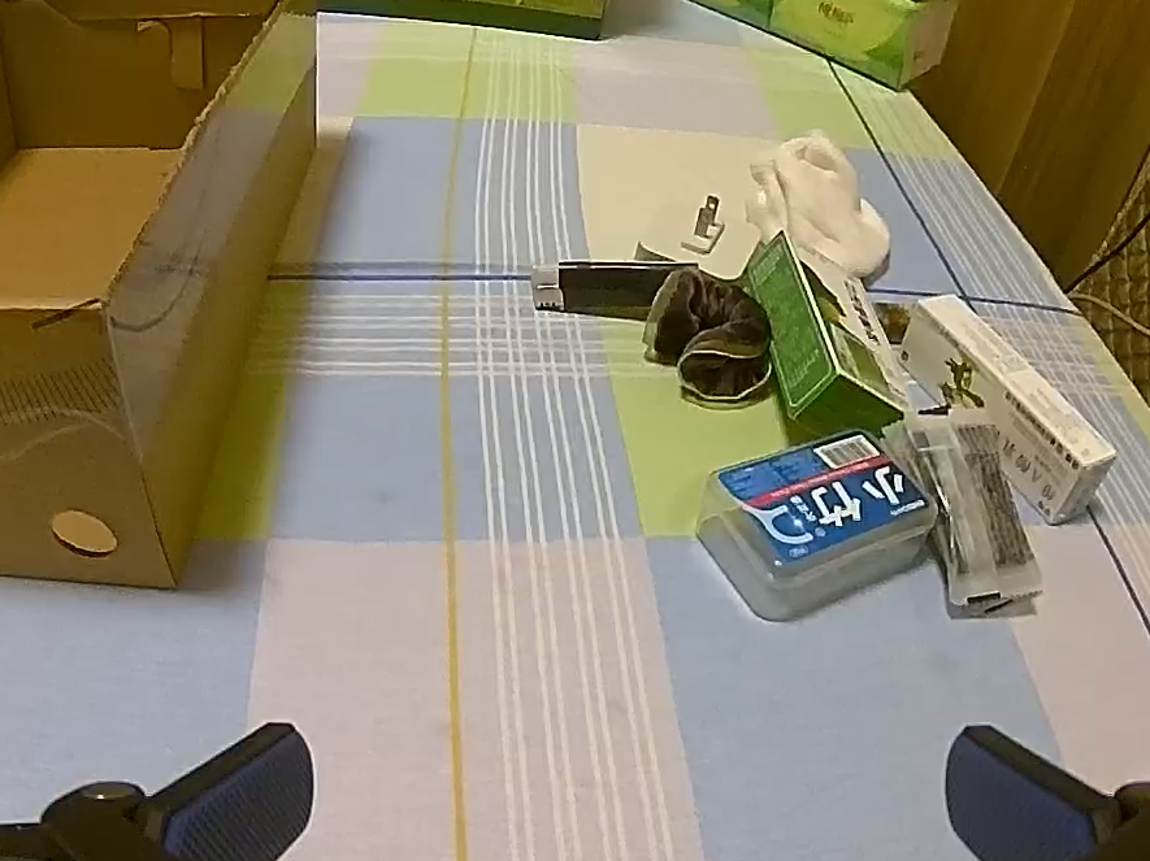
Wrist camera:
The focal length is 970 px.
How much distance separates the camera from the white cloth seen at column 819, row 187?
Approx. 0.518 m.
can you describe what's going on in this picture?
a bed or table covered in a checked cloth of blue, green, pink and cream has an open cardboard box on the left and a cluster of small items on the right. the items include a dark scrunchie, a clear plastic case with a blue label, a few small boxes and something white and fluffy. two dark gripper fingers poke in at the bottom corners.
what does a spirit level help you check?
it helps you check whether a surface is perfectly horizontal or vertical.
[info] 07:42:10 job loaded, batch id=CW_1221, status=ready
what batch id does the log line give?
the batch id is CW_1221.
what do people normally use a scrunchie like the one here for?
it's used for tying back hair.
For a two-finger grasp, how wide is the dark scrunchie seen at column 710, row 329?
Approx. 0.059 m.
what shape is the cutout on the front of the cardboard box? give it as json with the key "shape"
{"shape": "oval"}
